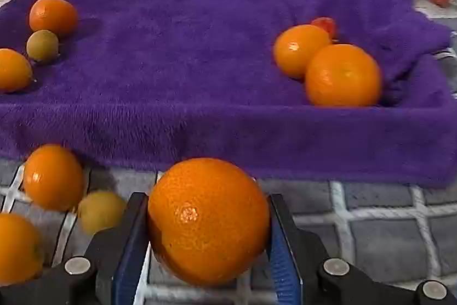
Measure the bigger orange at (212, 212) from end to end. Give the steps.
Real size: about 3.9 cm
Endpoints: (168, 267), (245, 173)
Apparent size = sqrt((245 - 168)^2 + (267 - 173)^2) = 122 px
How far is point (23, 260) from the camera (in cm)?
11.8
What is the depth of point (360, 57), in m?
0.16
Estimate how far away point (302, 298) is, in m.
0.07
